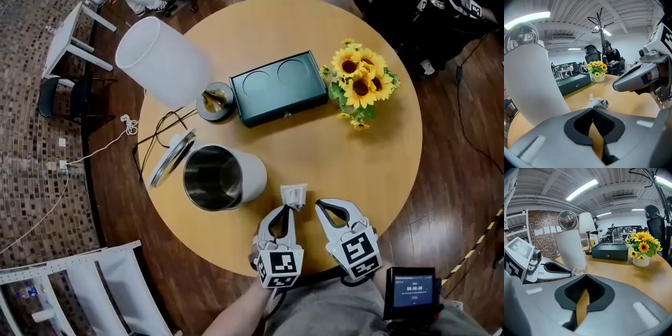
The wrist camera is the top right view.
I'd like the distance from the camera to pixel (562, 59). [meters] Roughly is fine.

4.01 meters, roughly.

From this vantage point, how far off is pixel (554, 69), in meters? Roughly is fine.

Close to 4.15 meters.

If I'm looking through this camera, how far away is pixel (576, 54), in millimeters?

The camera is 4368 millimeters from pixel (576, 54).

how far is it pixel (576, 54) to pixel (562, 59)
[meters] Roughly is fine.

That's roughly 1.33 meters.

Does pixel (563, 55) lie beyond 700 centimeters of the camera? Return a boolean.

false

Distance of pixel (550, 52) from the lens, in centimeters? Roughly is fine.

It's 327 centimeters away.

